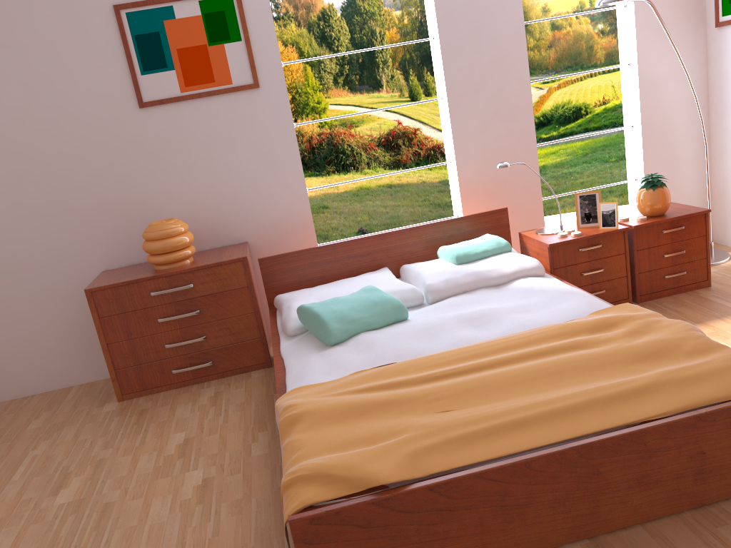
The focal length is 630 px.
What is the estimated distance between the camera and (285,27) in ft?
17.5

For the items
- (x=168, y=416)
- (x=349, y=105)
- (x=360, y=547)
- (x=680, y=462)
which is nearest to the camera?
(x=360, y=547)

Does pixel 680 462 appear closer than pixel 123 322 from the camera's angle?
Yes

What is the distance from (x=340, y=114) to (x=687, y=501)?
447cm

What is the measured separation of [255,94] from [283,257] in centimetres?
90

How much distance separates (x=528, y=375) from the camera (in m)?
2.03

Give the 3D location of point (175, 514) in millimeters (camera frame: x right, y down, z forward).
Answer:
(-664, 844, 2219)

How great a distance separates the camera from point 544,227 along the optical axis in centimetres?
354

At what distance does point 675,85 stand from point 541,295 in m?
1.95

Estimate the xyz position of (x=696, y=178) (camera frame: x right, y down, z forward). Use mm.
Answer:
(2106, -606, 4029)

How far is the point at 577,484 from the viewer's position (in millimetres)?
1711

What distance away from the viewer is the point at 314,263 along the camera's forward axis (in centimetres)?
347

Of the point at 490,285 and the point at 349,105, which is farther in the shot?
the point at 349,105

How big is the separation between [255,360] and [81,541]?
135 cm

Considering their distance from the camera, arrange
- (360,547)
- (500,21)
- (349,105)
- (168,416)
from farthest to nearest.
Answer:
(349,105) → (500,21) → (168,416) → (360,547)

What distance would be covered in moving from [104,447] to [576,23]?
194 inches

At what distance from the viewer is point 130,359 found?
10.7ft

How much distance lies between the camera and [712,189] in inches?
160

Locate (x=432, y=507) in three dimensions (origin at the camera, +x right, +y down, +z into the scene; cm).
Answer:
(18, 61, 165)

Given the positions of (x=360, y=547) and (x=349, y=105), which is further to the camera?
(x=349, y=105)

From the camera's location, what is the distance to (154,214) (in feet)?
11.5

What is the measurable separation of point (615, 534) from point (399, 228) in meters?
2.37

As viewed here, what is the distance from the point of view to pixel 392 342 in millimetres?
2571
